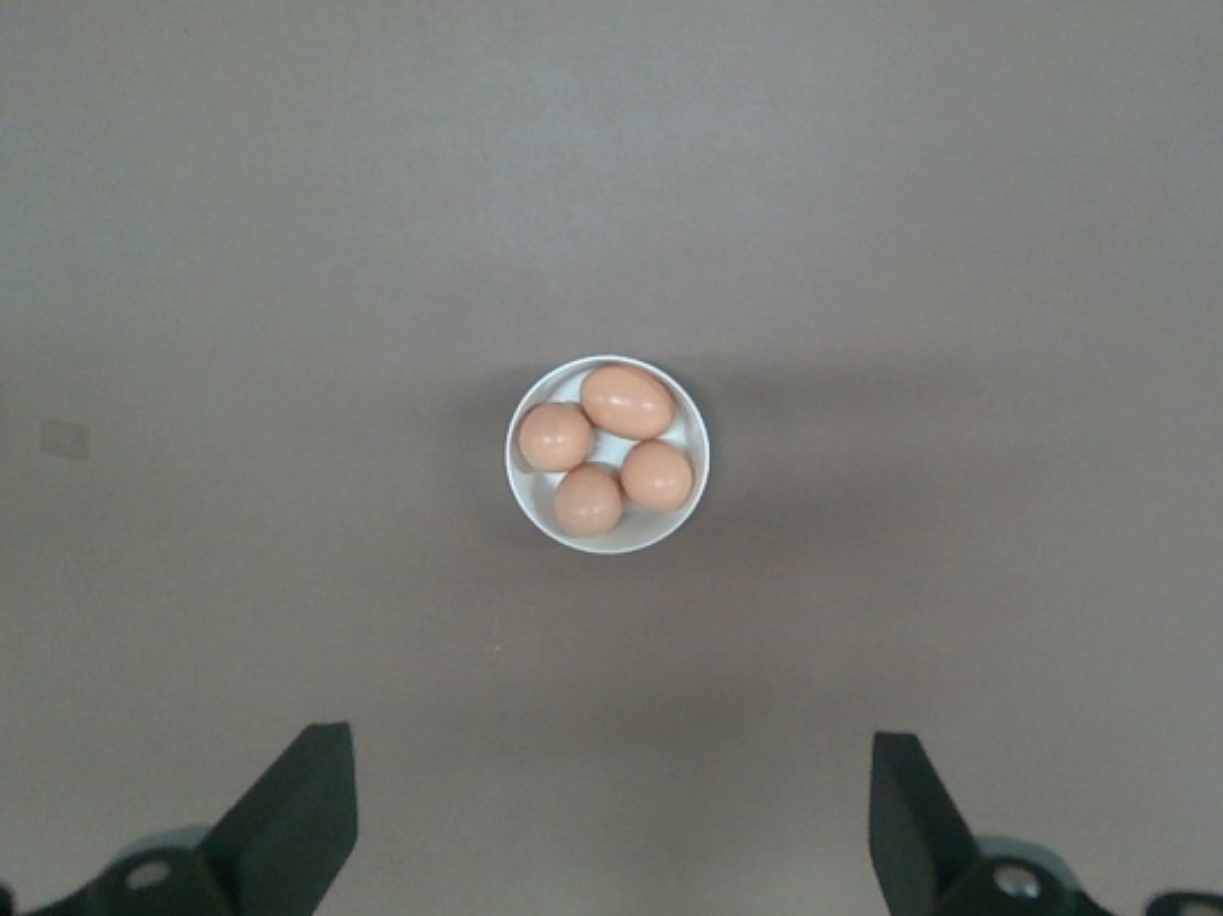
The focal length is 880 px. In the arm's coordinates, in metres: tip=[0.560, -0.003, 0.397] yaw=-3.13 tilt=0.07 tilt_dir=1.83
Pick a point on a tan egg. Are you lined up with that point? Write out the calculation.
Tan egg: at (655, 467)
Going straight down, the gripper lands at: (643, 422)
Error right in the image: about 0.007 m
Error up in the image: about -0.026 m
Image right, in the arm's axes = (cos(yaw), sin(yaw)) = (cos(-3.13), sin(-3.13)) = (-1.000, -0.012)
Image up, in the arm's axes = (-sin(yaw), cos(yaw)) = (0.012, -1.000)
Move = error right * image right + error up * image up = 0.007 * (-1.000, -0.012) + (-0.026) * (0.012, -1.000) = (-0.007, 0.026) m
New position = tip + move = (0.560, -0.003) + (-0.007, 0.026) = (0.553, 0.023) m
Distance to move = sqrt((-0.007)^2 + 0.026^2) = 0.027 m
Lined up (within 0.02 m)? 0.027 >= 0.02, so no
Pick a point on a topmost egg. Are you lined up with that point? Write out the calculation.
Topmost egg: at (624, 398)
Going straight down, the gripper lands at: (643, 422)
Error right in the image: about -0.011 m
Error up in the image: about 0.014 m
Image right, in the arm's axes = (cos(yaw), sin(yaw)) = (cos(-3.13), sin(-3.13)) = (-1.000, -0.012)
Image up, in the arm's axes = (-sin(yaw), cos(yaw)) = (0.012, -1.000)
Move = error right * image right + error up * image up = -0.011 * (-1.000, -0.012) + 0.014 * (0.012, -1.000) = (0.011, -0.014) m
New position = tip + move = (0.560, -0.003) + (0.011, -0.014) = (0.571, -0.017) m
Distance to move = sqrt(0.011^2 + (-0.014)^2) = 0.018 m
Lined up (within 0.02 m)? 0.018 < 0.02, so yes
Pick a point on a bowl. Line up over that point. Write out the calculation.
Bowl: at (644, 528)
Going straight down, the gripper lands at: (643, 422)
Error right in the image: about -0.001 m
Error up in the image: about -0.066 m
Image right, in the arm's axes = (cos(yaw), sin(yaw)) = (cos(-3.13), sin(-3.13)) = (-1.000, -0.012)
Image up, in the arm's axes = (-sin(yaw), cos(yaw)) = (0.012, -1.000)
Move = error right * image right + error up * image up = -0.001 * (-1.000, -0.012) + (-0.066) * (0.012, -1.000) = (0.000, 0.066) m
New position = tip + move = (0.560, -0.003) + (0.000, 0.066) = (0.560, 0.063) m
Distance to move = sqrt(0.000^2 + 0.066^2) = 0.066 m
Lined up before the move (within 0.02 m)? 0.066 >= 0.02, so no
